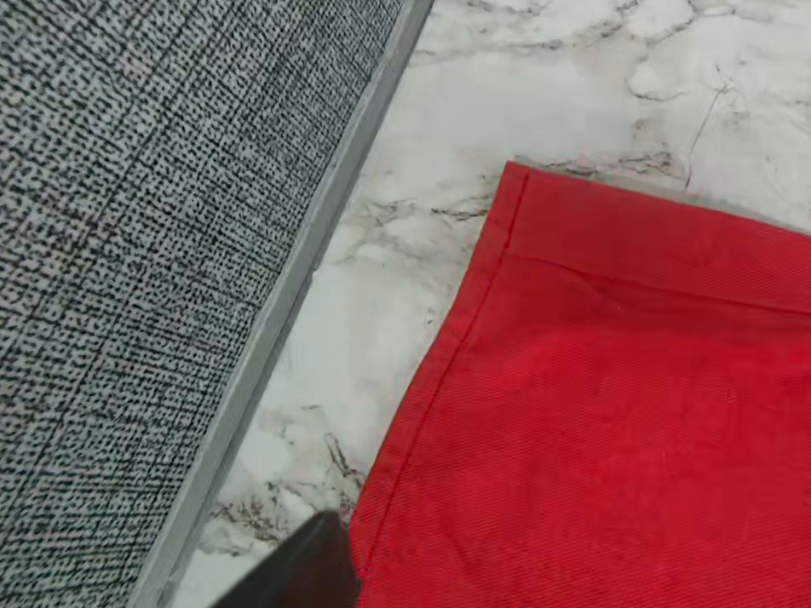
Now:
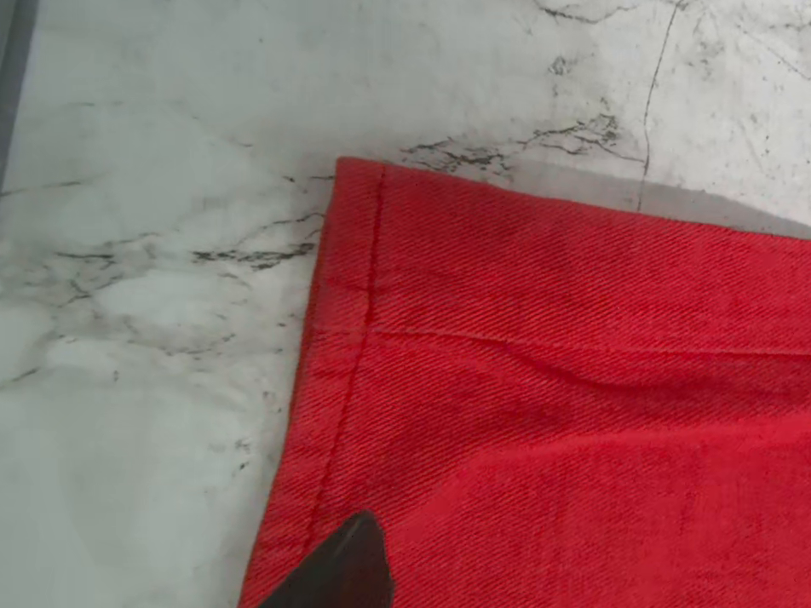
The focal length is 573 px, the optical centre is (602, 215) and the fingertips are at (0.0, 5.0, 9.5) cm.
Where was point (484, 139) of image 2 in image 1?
[588, 162]
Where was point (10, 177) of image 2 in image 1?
[363, 168]
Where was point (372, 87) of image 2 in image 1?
[532, 133]
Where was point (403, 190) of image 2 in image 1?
[538, 180]
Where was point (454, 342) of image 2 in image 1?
[552, 266]
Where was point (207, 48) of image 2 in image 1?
[458, 113]
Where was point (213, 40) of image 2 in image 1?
[461, 109]
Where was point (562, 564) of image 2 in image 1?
[596, 420]
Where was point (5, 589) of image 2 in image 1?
[312, 361]
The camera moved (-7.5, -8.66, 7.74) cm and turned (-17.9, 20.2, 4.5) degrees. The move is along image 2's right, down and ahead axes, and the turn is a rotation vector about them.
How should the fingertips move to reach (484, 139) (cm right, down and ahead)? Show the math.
In image 1: (588, 162)
Lens distortion: small
With the camera's turn undone = (588, 162) rotated by (17.9, -20.2, -4.5) degrees = (350, -34)
Parallax in y = -34 - 139 = -173 px
Pixels from centre = -34 - 215 = -249 px
Depth = (focal length * move down - pixels from centre * move ahead) / parallax = (573 * (-8.66) - (-249) * 7.74) / (-173) = (-4962.18 - (-1927.26)) / (-173) = -3034.92 / (-173) = 17.5 cm
Right of the camera = (x - centre x) * depth / focal length = (484 - 602) * 17.5 / 573 = -3.6 cm
Down from the camera = (y - centre y) * depth / focal length = (139 - 215) * 17.5 / 573 = -2.3 cm
Offset = (right, down, depth) - fingertips = (-3.6, -2.3, 17.5) - (0.0, 5.0, 9.5) = (-3.6, -7.3, 8.0) cm
Between the fingers? no
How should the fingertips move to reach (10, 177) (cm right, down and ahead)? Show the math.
In image 1: (363, 168)
Lens distortion: small
With the camera's turn undone = (363, 168) rotated by (17.9, -20.2, -4.5) degrees = (17, -29)
Parallax in y = -29 - 177 = -206 px
Pixels from centre = -29 - 215 = -244 px
Depth = (focal length * move down - pixels from centre * move ahead) / parallax = (573 * (-8.66) - (-244) * 7.74) / (-206) = (-4962.18 - (-1888.56)) / (-206) = -3073.62 / (-206) = 14.9 cm
Right of the camera = (x - centre x) * depth / focal length = (10 - 602) * 14.9 / 573 = -15.4 cm
Down from the camera = (y - centre y) * depth / focal length = (177 - 215) * 14.9 / 573 = -1.0 cm
Offset = (right, down, depth) - fingertips = (-15.4, -1.0, 14.9) - (0.0, 5.0, 9.5) = (-15.4, -6.0, 5.4) cm
Between the fingers? no
